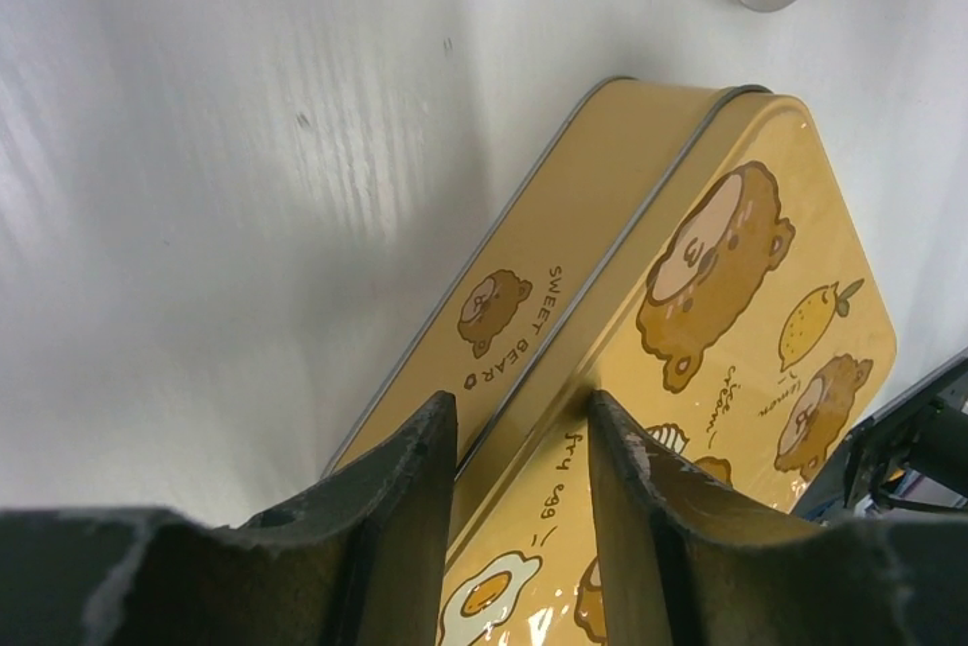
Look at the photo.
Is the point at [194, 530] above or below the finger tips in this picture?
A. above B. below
B
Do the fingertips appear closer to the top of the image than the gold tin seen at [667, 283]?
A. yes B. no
B
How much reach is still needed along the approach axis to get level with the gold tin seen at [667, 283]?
18 mm
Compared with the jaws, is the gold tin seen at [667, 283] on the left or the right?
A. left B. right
B
